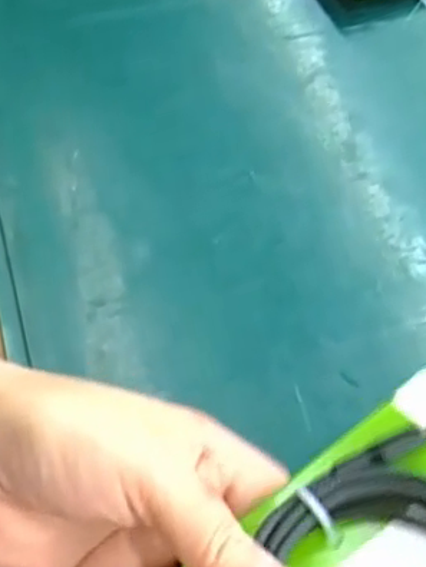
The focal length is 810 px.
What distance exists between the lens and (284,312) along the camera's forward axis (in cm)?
39.9

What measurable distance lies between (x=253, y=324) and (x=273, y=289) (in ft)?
0.069

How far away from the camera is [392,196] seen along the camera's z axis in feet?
1.419

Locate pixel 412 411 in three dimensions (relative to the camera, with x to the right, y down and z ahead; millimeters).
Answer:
(68, 44, 287)

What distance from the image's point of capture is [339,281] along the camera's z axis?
406mm

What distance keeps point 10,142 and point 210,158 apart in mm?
105

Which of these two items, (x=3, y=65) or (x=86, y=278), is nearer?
(x=86, y=278)

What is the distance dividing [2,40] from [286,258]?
0.668ft

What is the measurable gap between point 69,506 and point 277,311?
0.186m

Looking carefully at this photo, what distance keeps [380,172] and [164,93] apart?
12.4 centimetres

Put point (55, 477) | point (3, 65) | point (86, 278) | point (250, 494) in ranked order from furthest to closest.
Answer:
point (3, 65) → point (86, 278) → point (250, 494) → point (55, 477)

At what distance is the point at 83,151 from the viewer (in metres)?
0.418

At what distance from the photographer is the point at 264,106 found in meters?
0.451

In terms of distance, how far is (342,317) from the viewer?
0.397 meters

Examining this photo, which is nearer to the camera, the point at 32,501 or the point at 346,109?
the point at 32,501

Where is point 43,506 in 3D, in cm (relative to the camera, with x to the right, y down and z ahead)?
(-5.0, 6.5, 23.8)

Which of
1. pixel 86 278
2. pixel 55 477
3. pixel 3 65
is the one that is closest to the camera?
pixel 55 477

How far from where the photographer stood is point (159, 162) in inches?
16.72

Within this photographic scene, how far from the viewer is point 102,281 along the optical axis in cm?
39.2

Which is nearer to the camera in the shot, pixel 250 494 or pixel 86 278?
pixel 250 494

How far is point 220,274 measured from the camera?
1.330 feet

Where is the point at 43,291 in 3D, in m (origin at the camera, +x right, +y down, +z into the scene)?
(-0.081, 0.004, 0.384)

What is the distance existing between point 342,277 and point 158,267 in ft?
0.297
